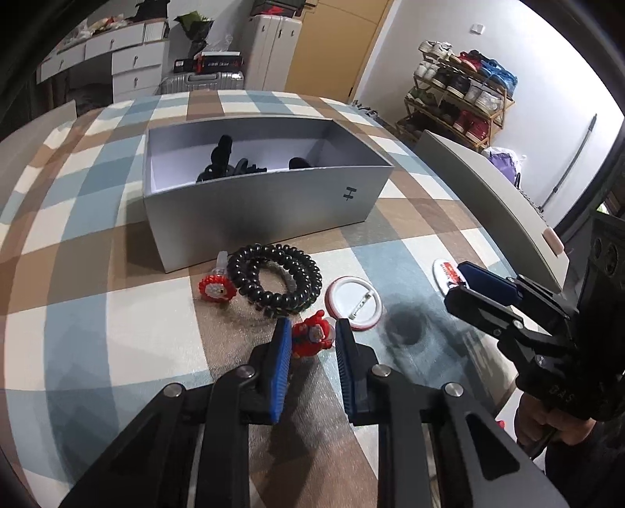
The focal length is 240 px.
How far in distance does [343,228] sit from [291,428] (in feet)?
0.532

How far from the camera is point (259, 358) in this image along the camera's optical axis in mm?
86

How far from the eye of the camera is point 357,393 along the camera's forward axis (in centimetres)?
6.8

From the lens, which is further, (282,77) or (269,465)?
(282,77)

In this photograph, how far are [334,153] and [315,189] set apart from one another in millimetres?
101

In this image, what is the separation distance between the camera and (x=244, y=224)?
14.4cm

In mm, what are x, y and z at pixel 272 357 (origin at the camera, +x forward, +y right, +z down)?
(85, -15, 34)

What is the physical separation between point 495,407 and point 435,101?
1684 millimetres

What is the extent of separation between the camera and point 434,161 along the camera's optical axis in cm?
41.2

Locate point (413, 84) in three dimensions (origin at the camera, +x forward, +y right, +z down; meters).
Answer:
(1.404, 0.820, -1.483)

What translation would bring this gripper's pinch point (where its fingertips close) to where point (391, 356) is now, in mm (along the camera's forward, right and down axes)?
(17, 53, 25)

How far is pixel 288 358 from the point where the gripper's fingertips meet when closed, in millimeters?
36

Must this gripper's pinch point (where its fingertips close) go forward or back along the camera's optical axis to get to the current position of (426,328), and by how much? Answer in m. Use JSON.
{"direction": "forward", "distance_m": 0.038}

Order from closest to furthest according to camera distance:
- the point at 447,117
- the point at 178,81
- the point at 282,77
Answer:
the point at 178,81 < the point at 447,117 < the point at 282,77

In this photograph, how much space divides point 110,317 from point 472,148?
157.3 centimetres

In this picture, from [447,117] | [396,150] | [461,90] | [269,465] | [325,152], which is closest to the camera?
[269,465]

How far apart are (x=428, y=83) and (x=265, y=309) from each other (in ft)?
5.543

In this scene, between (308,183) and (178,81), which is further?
(178,81)

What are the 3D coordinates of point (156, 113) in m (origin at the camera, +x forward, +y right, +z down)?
(0.278, -0.265, -0.259)

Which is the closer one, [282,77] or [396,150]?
[396,150]

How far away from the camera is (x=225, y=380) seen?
0.070 metres

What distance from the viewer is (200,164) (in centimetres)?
18.2

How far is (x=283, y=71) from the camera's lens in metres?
1.156

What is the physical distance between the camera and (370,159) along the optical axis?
0.193 metres

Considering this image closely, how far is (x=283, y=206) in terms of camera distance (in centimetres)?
15.1

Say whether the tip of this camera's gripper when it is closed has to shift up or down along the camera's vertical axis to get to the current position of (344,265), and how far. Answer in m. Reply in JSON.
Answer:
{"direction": "up", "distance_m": 0.036}

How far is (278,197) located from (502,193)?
0.446 metres
